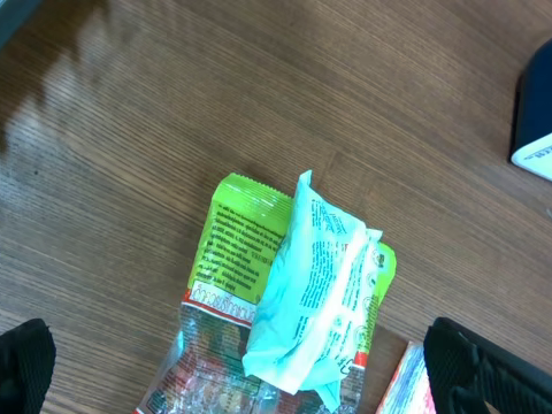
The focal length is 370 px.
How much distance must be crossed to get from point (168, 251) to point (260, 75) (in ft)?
0.475

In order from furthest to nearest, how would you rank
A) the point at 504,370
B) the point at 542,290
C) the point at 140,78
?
the point at 542,290, the point at 140,78, the point at 504,370

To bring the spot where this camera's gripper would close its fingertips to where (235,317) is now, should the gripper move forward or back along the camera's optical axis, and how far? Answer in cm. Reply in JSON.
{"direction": "forward", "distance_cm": 11.8}

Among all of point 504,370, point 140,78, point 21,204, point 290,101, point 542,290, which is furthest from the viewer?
point 542,290

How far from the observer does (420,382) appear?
0.903 feet

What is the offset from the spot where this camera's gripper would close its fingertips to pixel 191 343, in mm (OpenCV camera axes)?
(-38, 42, 111)

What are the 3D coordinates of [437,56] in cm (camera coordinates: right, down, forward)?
(14.2, -13.3, 34.3)

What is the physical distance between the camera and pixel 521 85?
0.360 m

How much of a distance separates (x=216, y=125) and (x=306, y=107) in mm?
72

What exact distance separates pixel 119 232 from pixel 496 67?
14.42 inches

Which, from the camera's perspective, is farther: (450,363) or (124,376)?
(124,376)

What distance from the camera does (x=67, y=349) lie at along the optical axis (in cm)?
19.8

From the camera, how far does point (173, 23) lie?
258mm

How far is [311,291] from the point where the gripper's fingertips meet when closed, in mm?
114

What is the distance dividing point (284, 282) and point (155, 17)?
0.201 m

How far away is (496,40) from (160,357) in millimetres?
405

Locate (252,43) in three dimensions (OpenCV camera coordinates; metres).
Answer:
(-0.018, -0.123, 0.278)

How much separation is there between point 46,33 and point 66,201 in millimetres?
111

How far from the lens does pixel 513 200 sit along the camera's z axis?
0.343 metres

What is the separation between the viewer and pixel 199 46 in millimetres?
262

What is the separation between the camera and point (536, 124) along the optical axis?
12.87 inches

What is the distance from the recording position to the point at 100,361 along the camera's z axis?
204 millimetres

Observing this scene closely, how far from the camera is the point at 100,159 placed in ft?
0.732

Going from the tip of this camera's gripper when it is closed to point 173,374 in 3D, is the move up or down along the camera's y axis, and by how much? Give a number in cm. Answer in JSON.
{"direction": "down", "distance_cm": 5.8}

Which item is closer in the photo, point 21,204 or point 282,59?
point 21,204

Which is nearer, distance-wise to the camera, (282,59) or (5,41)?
(5,41)

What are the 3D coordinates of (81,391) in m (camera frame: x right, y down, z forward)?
(-0.109, 0.103, 0.198)
